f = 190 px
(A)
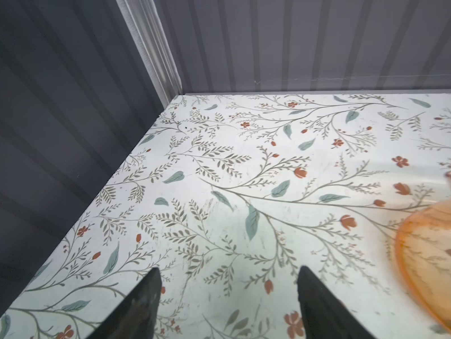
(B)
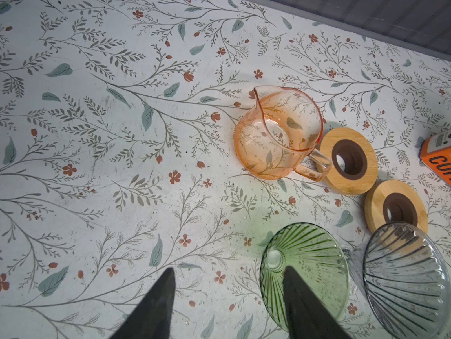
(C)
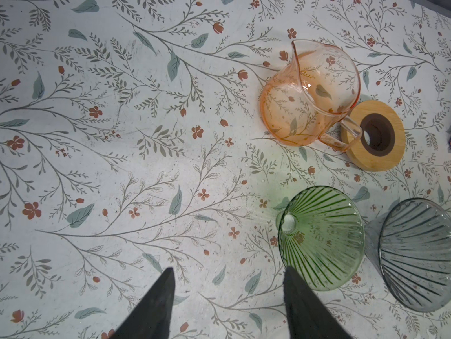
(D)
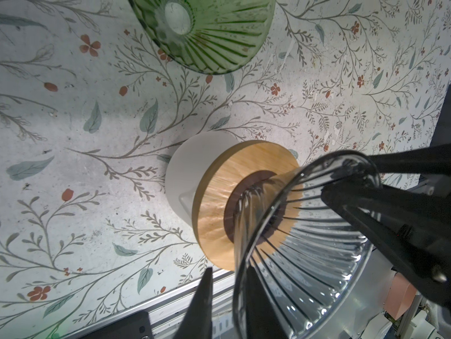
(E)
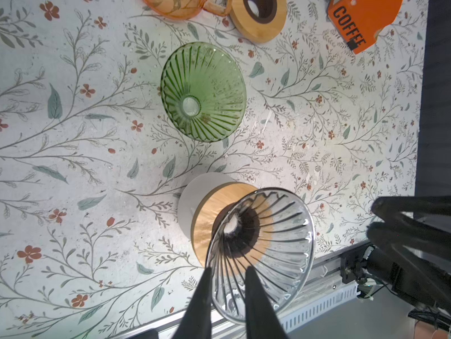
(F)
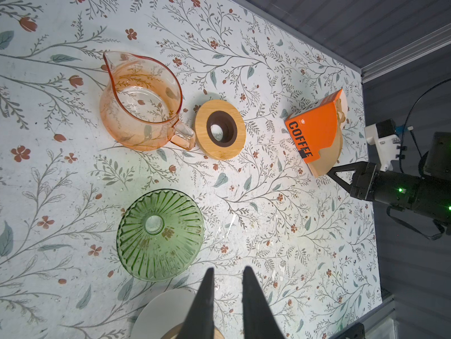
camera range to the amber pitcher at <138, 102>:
11.5 inches.
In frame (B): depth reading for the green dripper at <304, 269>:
9.2 inches.
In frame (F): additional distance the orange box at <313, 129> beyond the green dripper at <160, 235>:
4.8 inches.
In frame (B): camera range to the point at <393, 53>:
15.4 inches.
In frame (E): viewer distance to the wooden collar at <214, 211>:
7.8 inches.
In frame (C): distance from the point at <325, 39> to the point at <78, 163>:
15.7 inches.
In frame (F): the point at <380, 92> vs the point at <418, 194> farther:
The point at <380, 92>.
